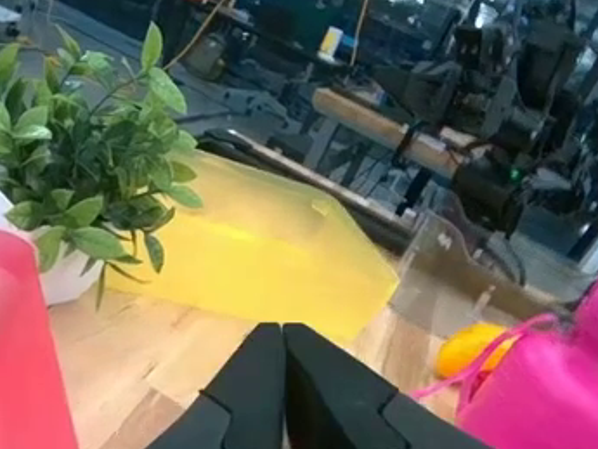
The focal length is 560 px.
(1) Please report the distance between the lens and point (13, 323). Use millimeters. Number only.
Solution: 267
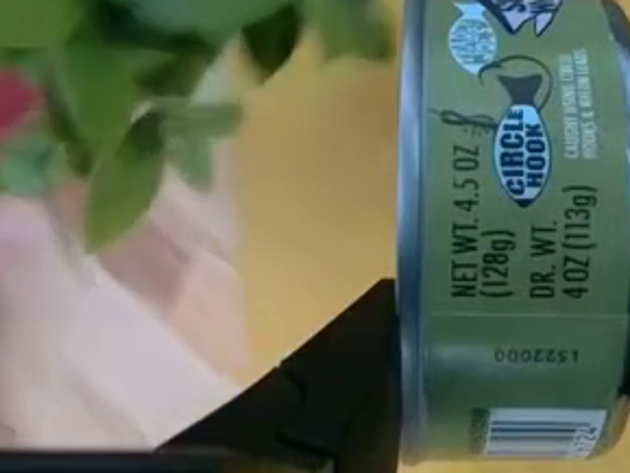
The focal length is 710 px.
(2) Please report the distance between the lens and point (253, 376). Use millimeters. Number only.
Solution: 269
